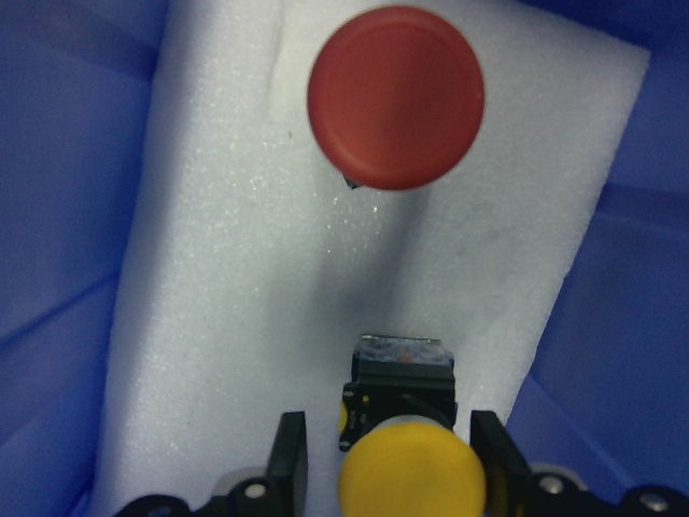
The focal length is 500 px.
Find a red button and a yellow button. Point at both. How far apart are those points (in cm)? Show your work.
Red button: at (395, 86), depth: about 10.4 cm
Yellow button: at (410, 469), depth: about 12.8 cm
Difference in the image plane: about 9.0 cm
Depth difference = 12.8 - 10.4 = 2.4 cm
Straight-line distance = sqrt(difference in the image plane^2 + depth difference^2) = sqrt(9.0^2 + 2.4^2) = 9.3 cm
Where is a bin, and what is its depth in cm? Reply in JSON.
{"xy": [601, 408], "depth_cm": 16.5}
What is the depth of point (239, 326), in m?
0.194
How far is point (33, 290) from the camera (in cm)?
13.4
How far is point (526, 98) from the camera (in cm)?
18.5
